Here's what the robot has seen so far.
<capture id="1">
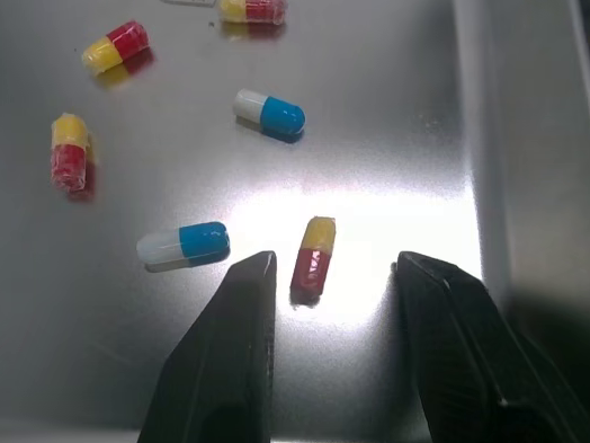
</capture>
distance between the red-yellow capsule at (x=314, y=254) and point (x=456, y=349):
0.041 m
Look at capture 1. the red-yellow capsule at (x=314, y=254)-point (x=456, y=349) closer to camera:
point (x=456, y=349)
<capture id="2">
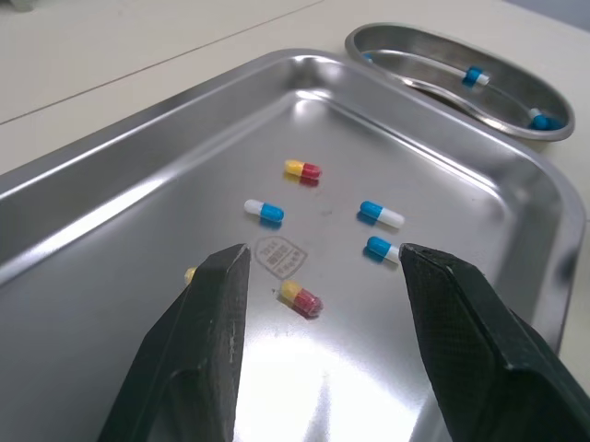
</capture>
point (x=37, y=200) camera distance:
0.151 m
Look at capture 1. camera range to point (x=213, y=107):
0.121 m
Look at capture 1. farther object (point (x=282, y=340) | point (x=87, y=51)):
point (x=87, y=51)
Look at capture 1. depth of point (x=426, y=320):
0.081 m
